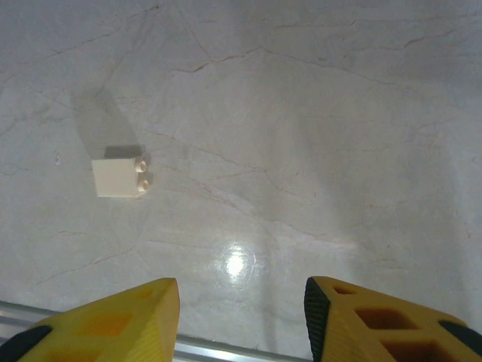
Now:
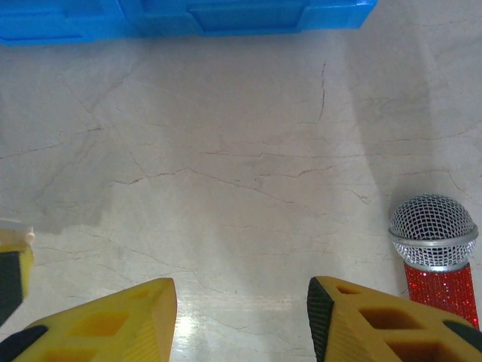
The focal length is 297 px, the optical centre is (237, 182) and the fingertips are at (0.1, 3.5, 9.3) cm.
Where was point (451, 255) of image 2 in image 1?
out of view
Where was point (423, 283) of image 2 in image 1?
out of view
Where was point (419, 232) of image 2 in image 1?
out of view
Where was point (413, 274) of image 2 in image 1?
out of view
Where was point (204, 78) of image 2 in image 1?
out of view
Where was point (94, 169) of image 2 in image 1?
[154, 57]
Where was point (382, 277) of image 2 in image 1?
out of view
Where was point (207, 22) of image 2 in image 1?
out of view
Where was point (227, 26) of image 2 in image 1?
out of view
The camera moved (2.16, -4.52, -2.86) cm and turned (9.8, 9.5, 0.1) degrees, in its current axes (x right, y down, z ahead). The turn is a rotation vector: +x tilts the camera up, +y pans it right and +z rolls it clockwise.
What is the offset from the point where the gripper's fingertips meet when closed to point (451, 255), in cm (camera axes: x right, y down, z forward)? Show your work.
In image 1: out of view, so can't triangulate
Estimated depth ≈ 18.2 cm
Right of the camera ≈ 13.3 cm
Down from the camera ≈ 4.5 cm
Offset = (right, down, depth) - fingertips = (13.3, 4.5, 18.2) - (0.1, 3.5, 9.3) = (13.2, 1.0, 8.9) cm
Between the fingers? no
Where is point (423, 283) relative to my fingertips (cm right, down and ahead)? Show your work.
In image 1: out of view, so can't triangulate
Estimated depth ≈ 19.7 cm
Right of the camera ≈ 12.5 cm
Down from the camera ≈ 6.8 cm
Offset = (right, down, depth) - fingertips = (12.5, 6.8, 19.7) - (0.1, 3.5, 9.3) = (12.4, 3.3, 10.4) cm
Between the fingers? no
